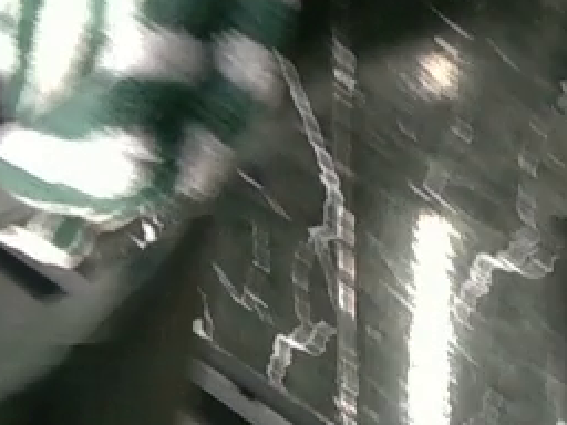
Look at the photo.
Distance of the spot at pixel (83, 29) from the lens (cm)? Answer in a sentence. The depth is 13.8 centimeters.
How long would a straight line from the spot at pixel (204, 213) to the spot at pixel (83, 29) be (cm)? Tell me briefly. About 12.1 centimeters.
Find the depth of the spot at pixel (324, 189). Report lengths in cm. Answer in a sentence. The spot at pixel (324, 189) sits about 20.9 centimeters away.
